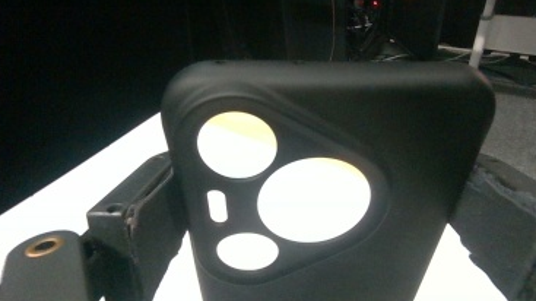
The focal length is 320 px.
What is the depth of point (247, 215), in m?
0.082
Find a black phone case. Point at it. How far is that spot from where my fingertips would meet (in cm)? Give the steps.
Where the fingertips would meet: at (310, 166), depth ≈ 11.2 cm
Black phone case: at (395, 117), depth ≈ 7.1 cm
Ahead = object depth − fingertip depth = 7.1 − 11.2 = -4.1 cm
Right of the fingertips ≈ 1.6 cm
Down from the fingertips ≈ -1.3 cm
Total distance = √(ahead² + right² + down²) = √((-4.1)² + 1.6² + (-1.3)²) = 4.6 cm
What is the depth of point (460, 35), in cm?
178.0
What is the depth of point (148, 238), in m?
0.071
